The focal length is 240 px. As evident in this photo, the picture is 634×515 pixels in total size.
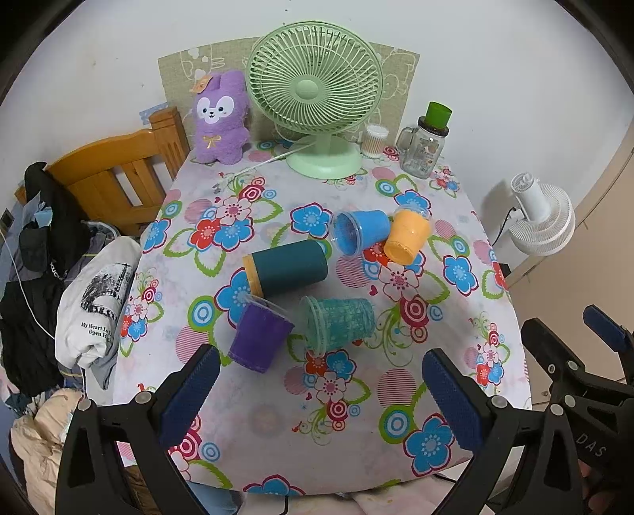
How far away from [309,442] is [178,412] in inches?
9.97

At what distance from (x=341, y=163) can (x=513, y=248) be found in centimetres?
120.8

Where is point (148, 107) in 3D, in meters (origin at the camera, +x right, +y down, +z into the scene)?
(-0.442, -0.437, 0.394)

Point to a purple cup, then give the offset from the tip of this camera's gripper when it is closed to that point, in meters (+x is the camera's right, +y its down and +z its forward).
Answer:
[260,339], offset (-0.067, 0.037, 0.134)

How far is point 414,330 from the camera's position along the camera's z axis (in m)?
0.340

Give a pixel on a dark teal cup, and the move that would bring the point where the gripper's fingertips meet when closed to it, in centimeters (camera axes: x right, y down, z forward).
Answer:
(287, 267), offset (-4.1, -4.6, 19.1)

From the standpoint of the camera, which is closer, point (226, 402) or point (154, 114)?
point (226, 402)

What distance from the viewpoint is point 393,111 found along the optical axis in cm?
49.5

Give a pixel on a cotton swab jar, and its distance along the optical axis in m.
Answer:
(375, 141), 0.500 m

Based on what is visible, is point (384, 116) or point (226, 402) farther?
point (384, 116)

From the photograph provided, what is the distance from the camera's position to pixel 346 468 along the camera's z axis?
24.1 centimetres

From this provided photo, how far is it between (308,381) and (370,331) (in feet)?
0.339

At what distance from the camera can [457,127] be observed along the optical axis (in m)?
0.510

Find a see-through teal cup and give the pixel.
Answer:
(339, 323)

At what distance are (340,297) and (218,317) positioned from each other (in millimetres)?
182

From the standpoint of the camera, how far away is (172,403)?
0.065 meters

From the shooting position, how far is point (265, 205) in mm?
440

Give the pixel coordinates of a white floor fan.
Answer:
[543, 218]

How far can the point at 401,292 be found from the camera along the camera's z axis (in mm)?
369

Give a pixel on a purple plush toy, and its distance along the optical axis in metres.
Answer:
(222, 119), 0.409 metres

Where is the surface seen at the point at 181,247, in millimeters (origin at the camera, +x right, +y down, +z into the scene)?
(-247, -52, 383)

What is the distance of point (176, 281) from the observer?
35.1 centimetres

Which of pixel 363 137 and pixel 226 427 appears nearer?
pixel 226 427
